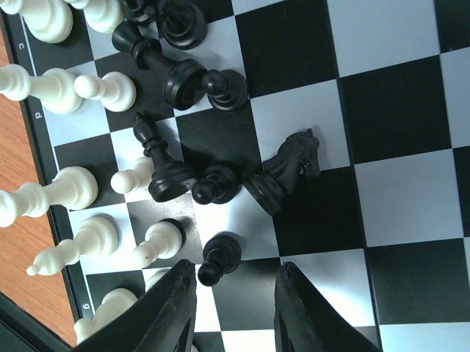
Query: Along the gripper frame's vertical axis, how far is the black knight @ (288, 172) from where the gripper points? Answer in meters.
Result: Go 0.028 m up.
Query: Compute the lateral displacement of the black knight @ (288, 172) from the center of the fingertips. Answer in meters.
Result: My estimate is 0.017 m right.
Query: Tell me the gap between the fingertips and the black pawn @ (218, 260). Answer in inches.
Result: About 0.6 in straight-line.
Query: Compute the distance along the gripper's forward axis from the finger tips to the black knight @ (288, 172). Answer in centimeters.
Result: The black knight @ (288, 172) is 1.9 cm ahead.
